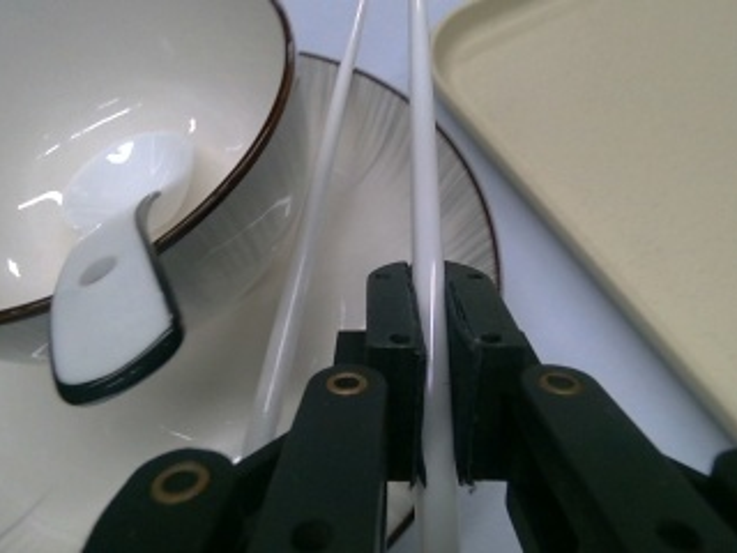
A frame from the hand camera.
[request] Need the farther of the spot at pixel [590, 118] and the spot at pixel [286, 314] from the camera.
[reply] The spot at pixel [590, 118] is farther.
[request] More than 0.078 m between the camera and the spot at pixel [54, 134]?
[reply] yes
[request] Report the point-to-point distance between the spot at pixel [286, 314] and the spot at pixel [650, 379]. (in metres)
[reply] Best guess: 0.107 m.
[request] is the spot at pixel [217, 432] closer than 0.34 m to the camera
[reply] yes
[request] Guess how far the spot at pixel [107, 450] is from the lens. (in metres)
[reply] I'd say 0.141 m.
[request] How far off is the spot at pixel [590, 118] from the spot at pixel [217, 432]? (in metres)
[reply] I get 0.164 m.
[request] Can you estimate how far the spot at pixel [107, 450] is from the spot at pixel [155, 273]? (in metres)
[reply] About 0.096 m, straight-line.
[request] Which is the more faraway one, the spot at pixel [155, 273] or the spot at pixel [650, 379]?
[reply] That would be the spot at pixel [650, 379].
